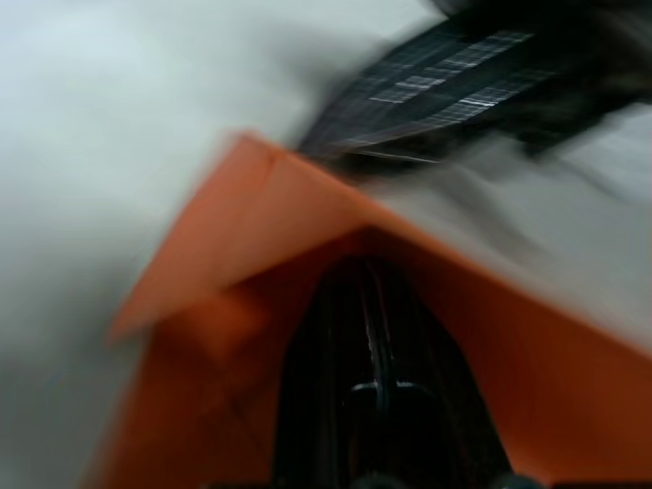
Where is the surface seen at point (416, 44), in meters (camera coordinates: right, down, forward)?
(0.020, -0.043, 0.087)

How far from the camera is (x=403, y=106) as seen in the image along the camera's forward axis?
8.6cm

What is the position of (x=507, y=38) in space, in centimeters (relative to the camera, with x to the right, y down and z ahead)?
(3.9, -4.4, 8.5)

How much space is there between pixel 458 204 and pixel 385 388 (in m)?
0.076

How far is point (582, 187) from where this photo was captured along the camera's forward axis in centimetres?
13.2

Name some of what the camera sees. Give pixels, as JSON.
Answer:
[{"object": "pale table", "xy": [102, 122]}]

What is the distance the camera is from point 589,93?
0.300 feet

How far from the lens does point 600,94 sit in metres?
0.093

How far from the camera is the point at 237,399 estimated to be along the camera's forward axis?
83 millimetres

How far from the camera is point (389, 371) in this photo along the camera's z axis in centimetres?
6.1

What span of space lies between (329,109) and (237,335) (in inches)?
2.17

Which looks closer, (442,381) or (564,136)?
(442,381)

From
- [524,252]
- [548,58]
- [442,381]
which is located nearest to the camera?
[442,381]

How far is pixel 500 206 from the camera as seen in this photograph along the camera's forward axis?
12.4cm

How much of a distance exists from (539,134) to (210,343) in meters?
0.097

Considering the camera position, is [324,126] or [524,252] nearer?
[324,126]

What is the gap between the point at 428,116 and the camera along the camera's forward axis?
8.5 centimetres
